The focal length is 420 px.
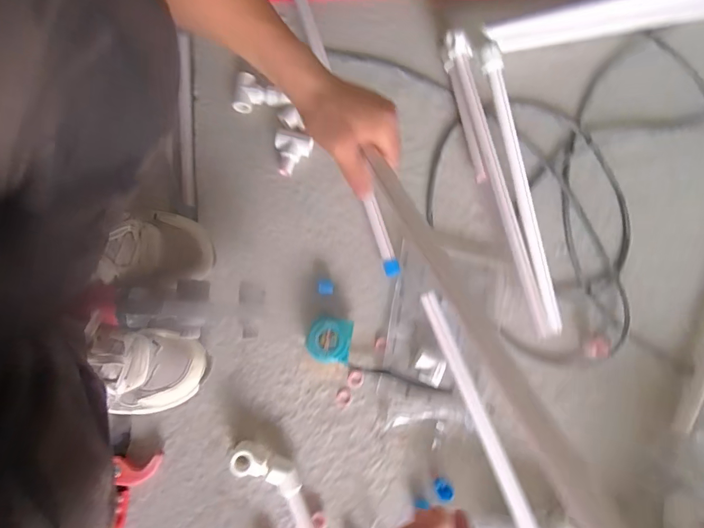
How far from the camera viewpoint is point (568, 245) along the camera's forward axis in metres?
0.66

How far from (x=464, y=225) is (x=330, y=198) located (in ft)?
0.69

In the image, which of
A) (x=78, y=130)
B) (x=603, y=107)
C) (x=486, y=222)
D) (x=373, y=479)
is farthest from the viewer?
(x=603, y=107)

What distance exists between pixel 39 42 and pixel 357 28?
61.6 cm

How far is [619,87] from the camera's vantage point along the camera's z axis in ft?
2.35

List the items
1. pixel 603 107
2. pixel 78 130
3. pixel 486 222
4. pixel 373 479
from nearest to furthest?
pixel 78 130, pixel 373 479, pixel 486 222, pixel 603 107

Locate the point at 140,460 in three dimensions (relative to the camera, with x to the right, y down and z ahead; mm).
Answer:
(-281, 259, 542)

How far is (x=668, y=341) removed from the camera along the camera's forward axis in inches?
24.60

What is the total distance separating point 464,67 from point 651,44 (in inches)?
13.83

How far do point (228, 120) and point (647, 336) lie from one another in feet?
2.33

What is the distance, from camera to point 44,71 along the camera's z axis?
0.616 feet

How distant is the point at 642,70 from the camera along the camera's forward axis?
0.71 meters

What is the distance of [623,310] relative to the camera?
0.63 metres

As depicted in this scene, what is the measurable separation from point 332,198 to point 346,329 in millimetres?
206

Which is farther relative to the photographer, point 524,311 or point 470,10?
point 470,10

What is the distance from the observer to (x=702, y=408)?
60.9 cm

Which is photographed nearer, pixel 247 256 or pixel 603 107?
pixel 247 256

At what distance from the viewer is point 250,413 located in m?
0.58

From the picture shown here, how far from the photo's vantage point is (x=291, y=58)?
0.38 meters

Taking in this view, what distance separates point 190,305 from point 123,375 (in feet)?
0.40

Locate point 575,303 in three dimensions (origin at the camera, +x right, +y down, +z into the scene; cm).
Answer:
(32.9, 6.0, 63.2)

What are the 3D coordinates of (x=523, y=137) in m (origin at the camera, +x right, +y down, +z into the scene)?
(0.276, -0.203, 0.686)
